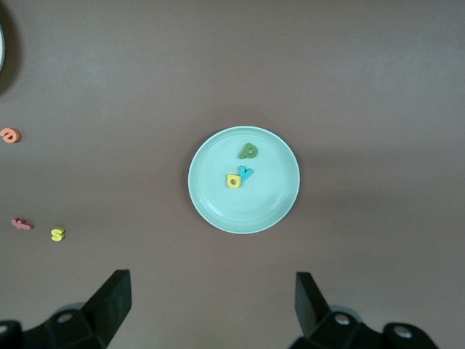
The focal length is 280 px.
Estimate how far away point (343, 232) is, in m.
0.561
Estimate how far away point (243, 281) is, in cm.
58.1
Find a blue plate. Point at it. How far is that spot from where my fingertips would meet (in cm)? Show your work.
Where the fingertips would meet: pixel (215, 278), depth ~ 16.4 cm
Blue plate: pixel (249, 209), depth ~ 53.7 cm
Forward = object depth - fingertip depth = 53.7 - 16.4 = 37.3 cm
Right of the fingertips ~ 4.0 cm
Down from the fingertips ~ 0.4 cm
Total distance = sqrt(forward**2 + right**2 + down**2) = sqrt(37.3**2 + 4.0**2 + 0.4**2) = 37.5 cm
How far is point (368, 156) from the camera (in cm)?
52.4
